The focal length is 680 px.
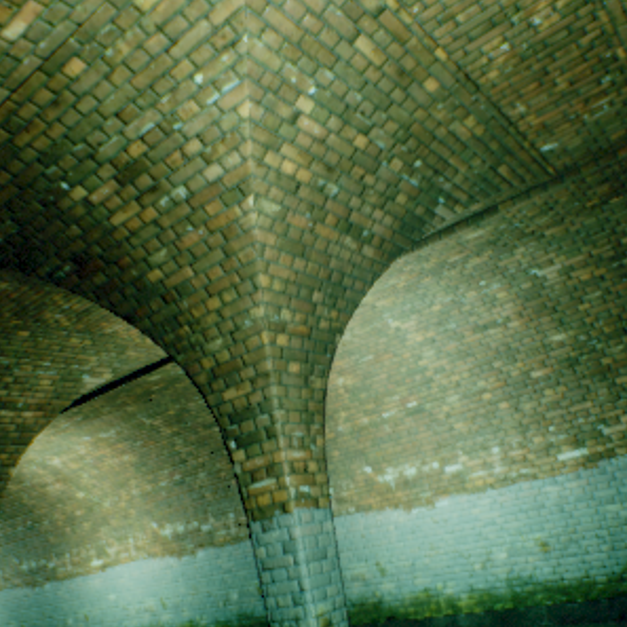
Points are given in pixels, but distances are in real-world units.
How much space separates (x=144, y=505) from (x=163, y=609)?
2007 millimetres

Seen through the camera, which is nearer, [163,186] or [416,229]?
[163,186]

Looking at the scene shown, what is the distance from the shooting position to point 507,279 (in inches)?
317

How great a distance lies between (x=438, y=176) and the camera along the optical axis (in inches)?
218

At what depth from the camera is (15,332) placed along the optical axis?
728 cm

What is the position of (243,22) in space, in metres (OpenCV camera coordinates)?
(-0.35, -1.45, 3.73)

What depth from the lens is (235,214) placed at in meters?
4.53

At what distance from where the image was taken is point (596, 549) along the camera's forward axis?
7.97m

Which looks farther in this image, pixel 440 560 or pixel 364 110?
pixel 440 560

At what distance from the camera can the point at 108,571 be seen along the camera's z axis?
13.3 metres

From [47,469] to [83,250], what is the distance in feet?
32.1

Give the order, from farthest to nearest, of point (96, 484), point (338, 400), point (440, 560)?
point (96, 484) → point (338, 400) → point (440, 560)

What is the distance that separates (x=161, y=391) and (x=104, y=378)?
2.06 m

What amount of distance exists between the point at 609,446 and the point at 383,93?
5.62 meters

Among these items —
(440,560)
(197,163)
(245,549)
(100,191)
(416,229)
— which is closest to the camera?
(197,163)

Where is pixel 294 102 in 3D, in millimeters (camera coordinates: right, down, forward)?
(-110, -1214, 4248)

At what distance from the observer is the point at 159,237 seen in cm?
482

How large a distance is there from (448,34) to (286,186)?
133cm

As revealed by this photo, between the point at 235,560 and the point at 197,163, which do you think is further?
the point at 235,560

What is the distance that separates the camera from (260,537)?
15.8 ft

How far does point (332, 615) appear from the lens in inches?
181

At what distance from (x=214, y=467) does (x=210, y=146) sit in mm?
8318

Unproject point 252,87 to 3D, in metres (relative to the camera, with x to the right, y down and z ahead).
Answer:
(-0.34, -1.22, 4.01)
